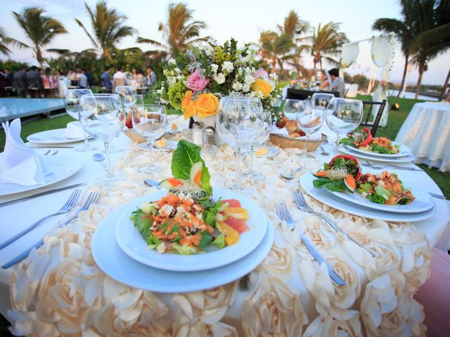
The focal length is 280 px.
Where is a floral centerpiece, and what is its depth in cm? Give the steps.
Pixel: (215, 79)
Edges: (150, 93), (274, 74)
Size in pixels = √((274 - 150)² + (93 - 74)²) = 125 px
Physical size ≈ 39.1 cm
Distance = focal length · physical size / size in pixels = 280 · 39.1 / 125 = 87.6 cm
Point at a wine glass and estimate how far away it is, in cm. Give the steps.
Pixel: (239, 126)
Edges: (237, 189), (240, 96)
Size in pixels = √((240 - 237)² + (189 - 96)²) = 93 px
Physical size ≈ 19.3 cm
Distance = focal length · physical size / size in pixels = 280 · 19.3 / 93 = 58.1 cm
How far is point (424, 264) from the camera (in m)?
0.424
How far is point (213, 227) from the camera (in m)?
0.414
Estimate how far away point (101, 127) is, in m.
0.621
